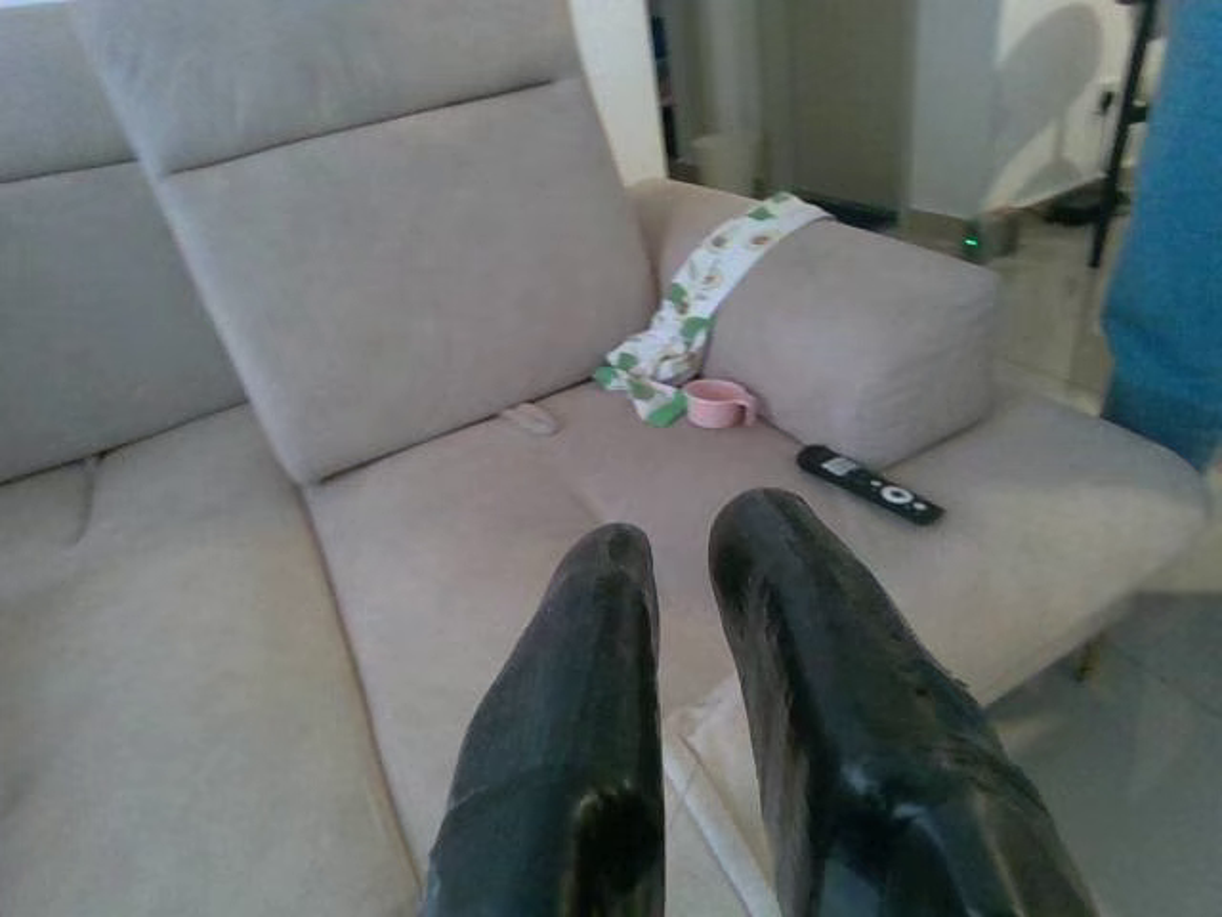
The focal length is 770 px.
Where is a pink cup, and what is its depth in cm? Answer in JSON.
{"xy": [718, 402], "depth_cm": 96.1}
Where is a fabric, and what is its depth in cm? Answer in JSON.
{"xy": [188, 763], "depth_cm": 67.8}
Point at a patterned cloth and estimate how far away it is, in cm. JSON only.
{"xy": [655, 362], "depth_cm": 107.9}
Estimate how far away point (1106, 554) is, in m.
0.79
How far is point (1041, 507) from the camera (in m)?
0.82
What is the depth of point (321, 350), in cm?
98.5
